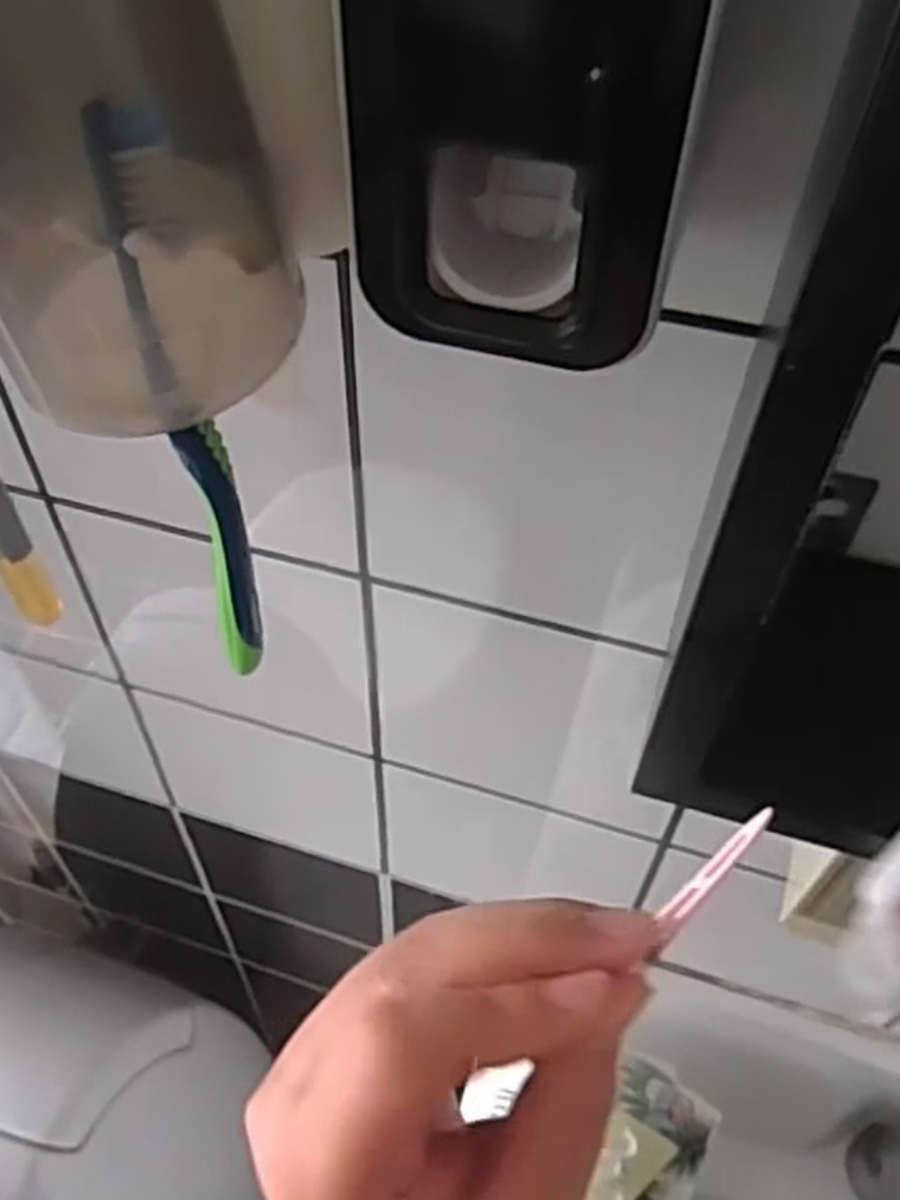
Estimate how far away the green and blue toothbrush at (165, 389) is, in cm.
26.5
